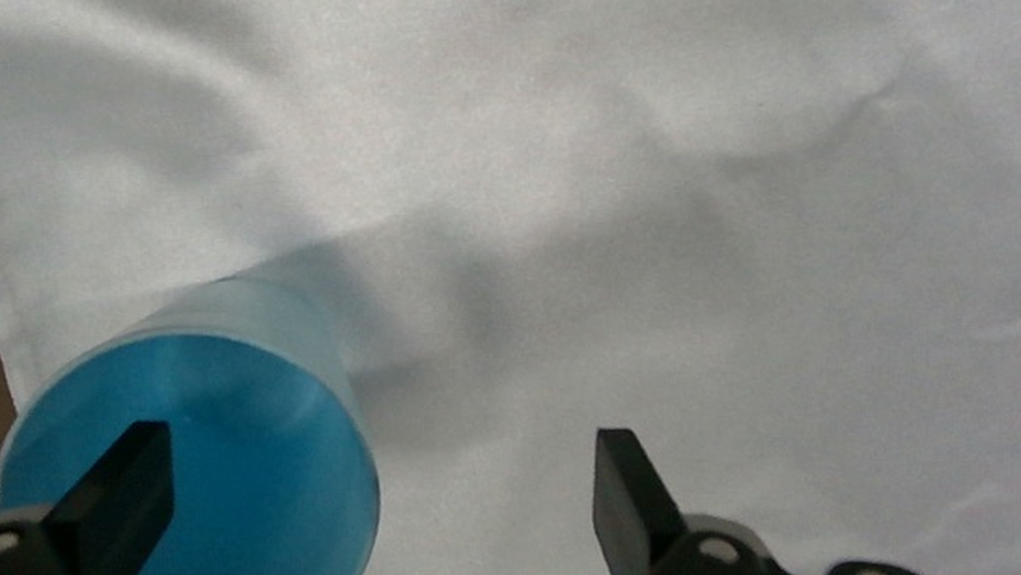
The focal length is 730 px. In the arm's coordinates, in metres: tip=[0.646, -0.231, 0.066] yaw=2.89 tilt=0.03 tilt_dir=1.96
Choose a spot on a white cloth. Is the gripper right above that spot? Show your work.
White cloth: pixel (603, 43)
Spot straight below the gripper: (393, 360)
Error right in the image ≈ 0.065 m
Error up in the image ≈ 0.097 m
Image right, in the arm's axes = (cos(yaw), sin(yaw)) = (cos(2.89), sin(2.89)) = (-0.969, 0.249)
Image up, in the arm's axes = (-sin(yaw), cos(yaw)) = (-0.249, -0.969)
Move = error right × image right + error up × image up = 0.065 × (-0.969, 0.249) + 0.097 × (-0.249, -0.969) = (-0.087, -0.078) m
New position = tip + move = (0.646, -0.231) + (-0.087, -0.078) = (0.559, -0.309) m
Distance to move = √((-0.087)² + (-0.078)²) = 0.117 m
Lined up (within 0.02 m)? 0.117 ≥ 0.02, so no
